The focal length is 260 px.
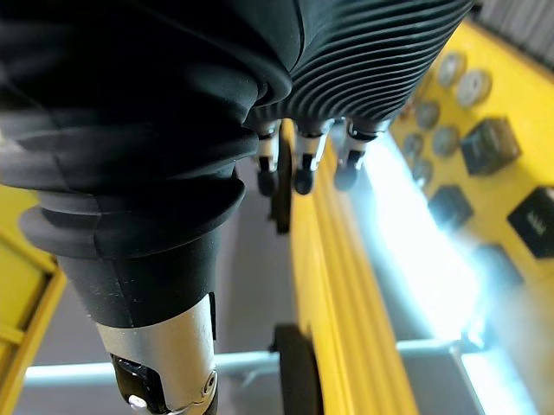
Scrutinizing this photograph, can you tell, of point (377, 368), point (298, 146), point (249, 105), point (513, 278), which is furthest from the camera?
point (513, 278)

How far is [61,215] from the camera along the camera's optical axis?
0.180ft

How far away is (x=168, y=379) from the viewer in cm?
9.0

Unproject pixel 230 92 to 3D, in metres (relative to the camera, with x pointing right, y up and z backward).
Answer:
(-0.009, 0.029, -0.058)

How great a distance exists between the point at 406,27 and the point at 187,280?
94 mm

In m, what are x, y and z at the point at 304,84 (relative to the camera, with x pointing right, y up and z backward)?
(0.012, 0.049, -0.094)

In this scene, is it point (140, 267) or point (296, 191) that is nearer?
point (140, 267)

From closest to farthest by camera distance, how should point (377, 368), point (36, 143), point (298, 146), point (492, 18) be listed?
1. point (36, 143)
2. point (298, 146)
3. point (377, 368)
4. point (492, 18)

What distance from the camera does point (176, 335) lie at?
8.1 cm

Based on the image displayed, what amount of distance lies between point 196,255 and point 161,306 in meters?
0.018

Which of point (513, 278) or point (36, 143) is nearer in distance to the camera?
point (36, 143)

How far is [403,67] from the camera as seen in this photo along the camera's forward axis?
8.8cm

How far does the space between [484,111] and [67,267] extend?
0.800m

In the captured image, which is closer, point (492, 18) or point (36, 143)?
point (36, 143)

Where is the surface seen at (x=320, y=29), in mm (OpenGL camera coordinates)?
(12, 48, -66)

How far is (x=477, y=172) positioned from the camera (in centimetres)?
62.1

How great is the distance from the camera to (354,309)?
292 millimetres

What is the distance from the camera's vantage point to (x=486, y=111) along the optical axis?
58.7 cm

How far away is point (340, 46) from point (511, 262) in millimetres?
690

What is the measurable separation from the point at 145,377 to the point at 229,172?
0.073 metres

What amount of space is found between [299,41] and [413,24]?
3.5cm

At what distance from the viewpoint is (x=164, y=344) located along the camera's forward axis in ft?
0.266

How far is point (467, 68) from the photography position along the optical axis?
0.632m
